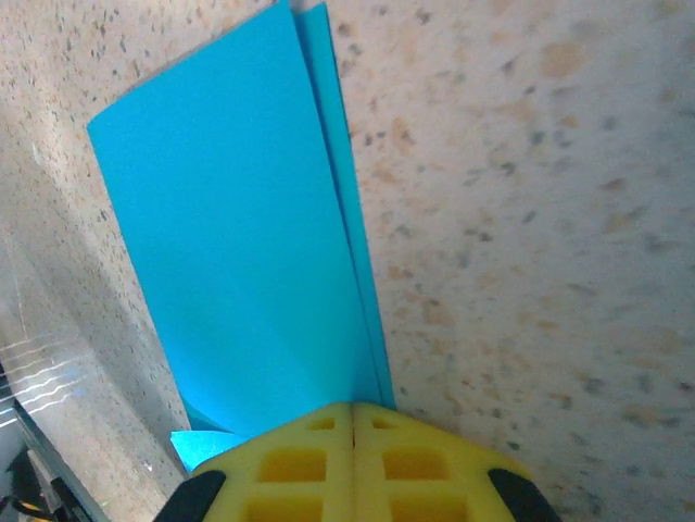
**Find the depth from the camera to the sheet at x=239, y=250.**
Around 4.0 inches

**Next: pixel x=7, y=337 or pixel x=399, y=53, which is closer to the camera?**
Pixel x=399, y=53

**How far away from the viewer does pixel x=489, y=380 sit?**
Around 2.7 inches

